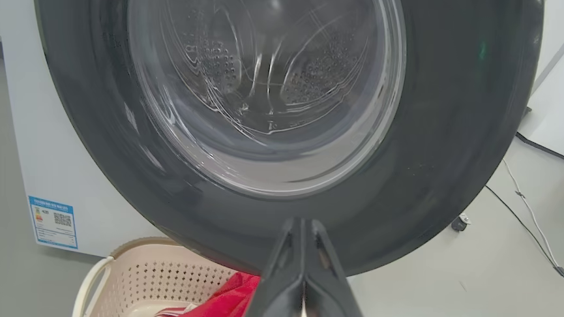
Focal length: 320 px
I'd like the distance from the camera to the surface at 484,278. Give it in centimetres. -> about 89.9 cm
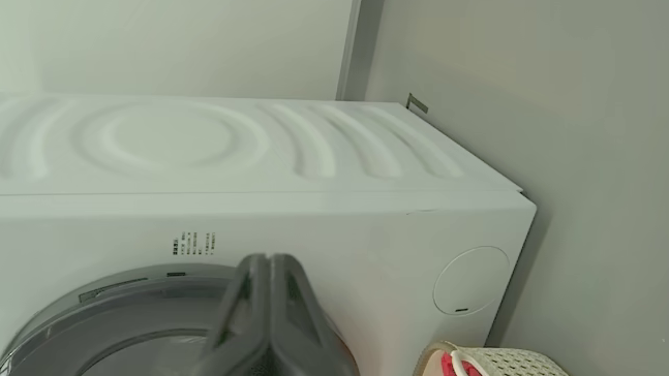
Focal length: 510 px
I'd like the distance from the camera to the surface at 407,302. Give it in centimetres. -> about 62.0 cm
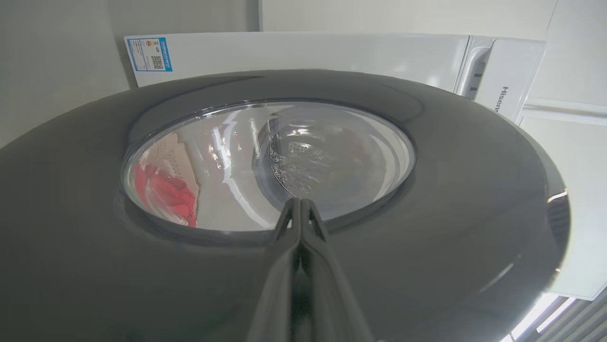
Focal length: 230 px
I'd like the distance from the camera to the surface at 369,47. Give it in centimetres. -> about 35.5 cm
